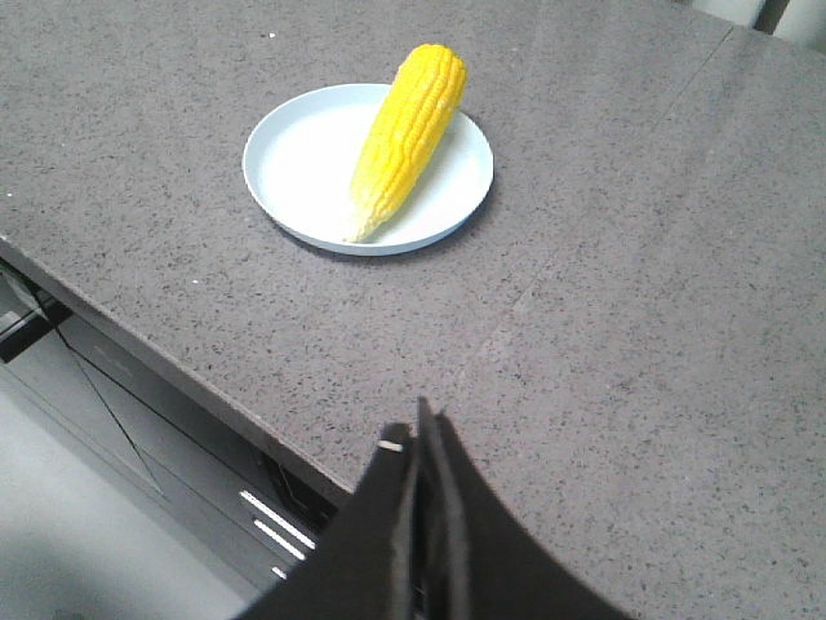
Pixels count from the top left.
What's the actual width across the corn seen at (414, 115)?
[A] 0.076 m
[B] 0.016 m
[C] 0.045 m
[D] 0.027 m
[C]
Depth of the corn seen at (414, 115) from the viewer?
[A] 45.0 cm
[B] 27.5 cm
[A]
